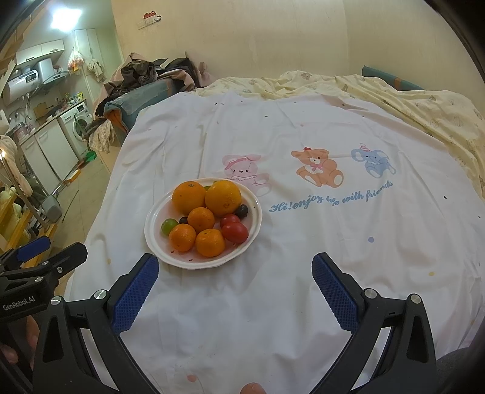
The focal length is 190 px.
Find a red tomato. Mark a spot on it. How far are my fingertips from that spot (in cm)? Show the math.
Where the fingertips would meet: pixel (237, 253), depth: about 12.9 cm
Red tomato: pixel (236, 233), depth: about 26.2 cm
Forward = object depth - fingertip depth = 26.2 - 12.9 = 13.3 cm
Right of the fingertips: about 0.0 cm
Down from the fingertips: about 0.8 cm
Distance = sqrt(forward^2 + right^2 + down^2) = sqrt(13.3^2 + 0.0^2 + 0.8^2) = 13.3 cm
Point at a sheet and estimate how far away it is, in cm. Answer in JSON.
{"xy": [352, 184], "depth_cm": 32.0}
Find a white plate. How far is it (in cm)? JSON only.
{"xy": [164, 209], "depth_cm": 33.2}
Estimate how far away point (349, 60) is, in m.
1.125
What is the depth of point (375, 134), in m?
0.446
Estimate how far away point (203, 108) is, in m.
0.683
